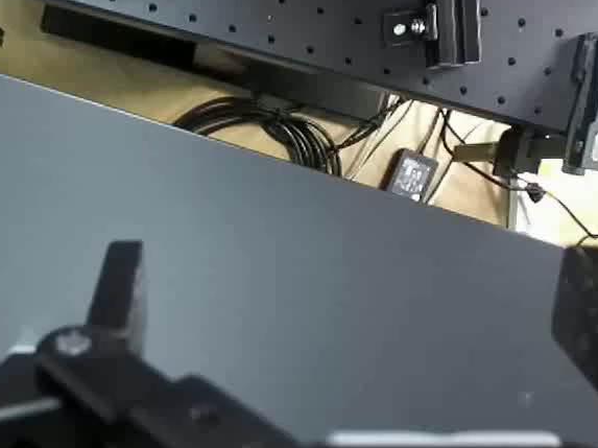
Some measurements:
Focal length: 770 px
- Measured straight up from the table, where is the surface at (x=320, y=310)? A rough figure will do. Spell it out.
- zero inches
